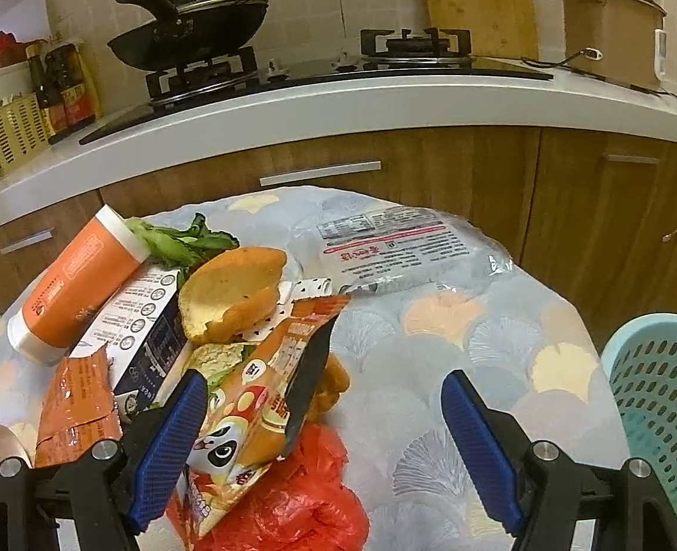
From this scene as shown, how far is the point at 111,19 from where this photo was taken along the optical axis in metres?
0.65

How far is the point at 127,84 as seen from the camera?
2.526 feet

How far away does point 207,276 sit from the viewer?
8.78 inches

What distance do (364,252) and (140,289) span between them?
16.4 centimetres

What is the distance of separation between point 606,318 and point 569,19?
0.69 meters

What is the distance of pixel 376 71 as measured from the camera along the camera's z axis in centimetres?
41.5

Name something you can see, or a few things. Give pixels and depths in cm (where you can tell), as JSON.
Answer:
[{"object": "panda snack bag", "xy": [263, 409]}, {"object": "clear printed bag", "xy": [389, 250]}, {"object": "printed carton", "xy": [146, 339], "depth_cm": 19.8}, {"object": "red plastic bag", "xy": [294, 528], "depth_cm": 11.1}, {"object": "white counter", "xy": [329, 108], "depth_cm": 36.4}, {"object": "wok", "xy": [194, 24], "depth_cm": 42.8}]

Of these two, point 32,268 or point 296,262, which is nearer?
point 296,262

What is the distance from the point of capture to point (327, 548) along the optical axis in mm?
109

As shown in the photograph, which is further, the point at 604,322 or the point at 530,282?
the point at 604,322

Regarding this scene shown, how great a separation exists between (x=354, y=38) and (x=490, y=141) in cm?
59.4

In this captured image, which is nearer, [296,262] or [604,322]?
[296,262]

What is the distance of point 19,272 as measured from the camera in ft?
1.46

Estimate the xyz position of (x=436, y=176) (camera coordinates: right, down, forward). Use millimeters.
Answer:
(124, -125, 436)

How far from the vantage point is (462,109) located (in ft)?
1.22

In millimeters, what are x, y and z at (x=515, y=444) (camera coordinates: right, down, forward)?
(43, 40, 74)

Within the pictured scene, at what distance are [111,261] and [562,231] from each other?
593mm

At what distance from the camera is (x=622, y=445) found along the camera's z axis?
0.15m
